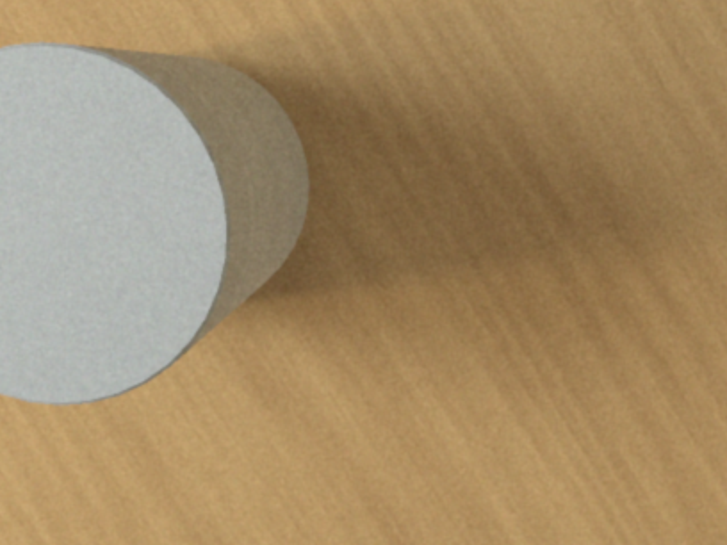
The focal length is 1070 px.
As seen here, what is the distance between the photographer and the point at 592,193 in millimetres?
173

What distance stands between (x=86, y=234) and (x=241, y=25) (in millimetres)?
62

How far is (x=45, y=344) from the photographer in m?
0.128

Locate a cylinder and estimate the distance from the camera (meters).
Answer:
(84, 214), 0.124 meters

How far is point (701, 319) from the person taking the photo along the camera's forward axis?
0.174 metres

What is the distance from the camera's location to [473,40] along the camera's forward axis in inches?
6.71

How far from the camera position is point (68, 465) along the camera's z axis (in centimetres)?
19.1

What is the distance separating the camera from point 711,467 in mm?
178

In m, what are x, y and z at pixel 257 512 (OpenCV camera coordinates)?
(-0.018, 0.042, 0.189)

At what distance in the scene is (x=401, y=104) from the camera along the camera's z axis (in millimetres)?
174

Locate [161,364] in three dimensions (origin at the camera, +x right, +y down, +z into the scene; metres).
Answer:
(-0.024, 0.011, 0.127)

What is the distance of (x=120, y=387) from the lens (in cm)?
12.8
